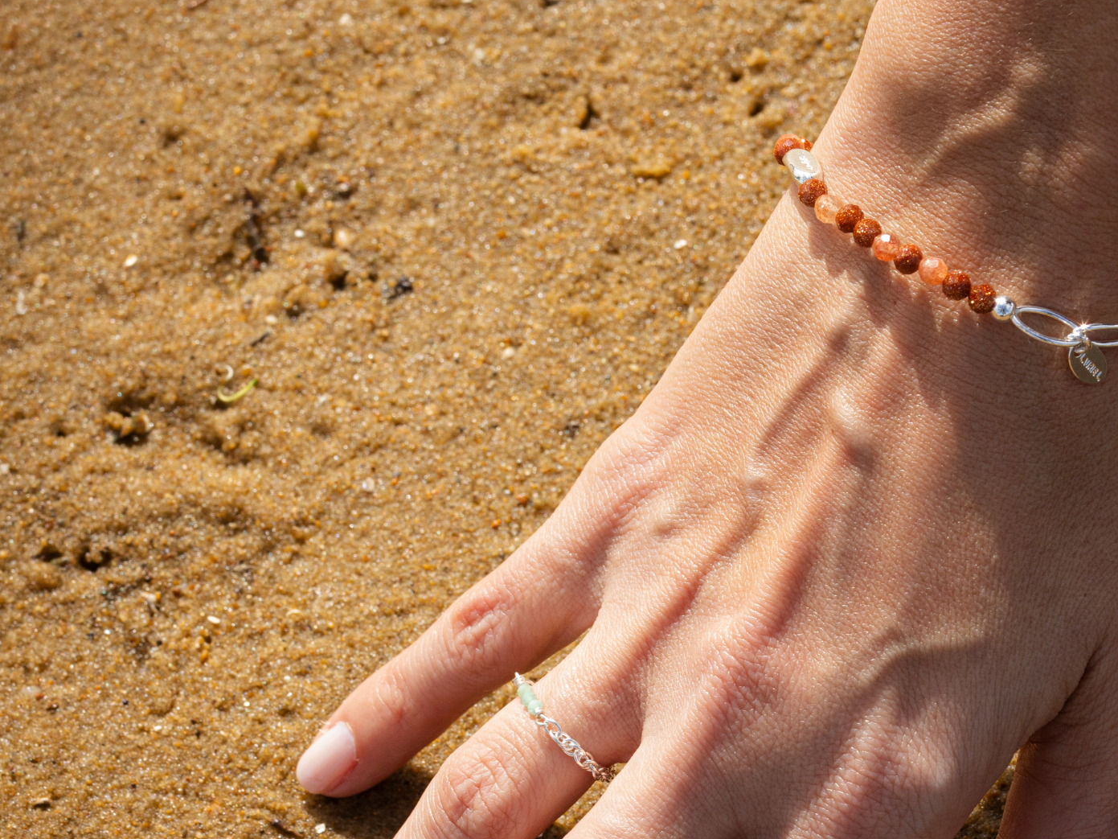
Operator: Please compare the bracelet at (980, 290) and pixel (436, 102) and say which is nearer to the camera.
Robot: the bracelet at (980, 290)
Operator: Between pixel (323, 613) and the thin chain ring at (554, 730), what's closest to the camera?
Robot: the thin chain ring at (554, 730)
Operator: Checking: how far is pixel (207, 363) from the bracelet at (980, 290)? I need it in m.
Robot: about 0.15 m
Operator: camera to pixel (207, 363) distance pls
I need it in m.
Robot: about 0.32 m
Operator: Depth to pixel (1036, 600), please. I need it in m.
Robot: about 0.24 m
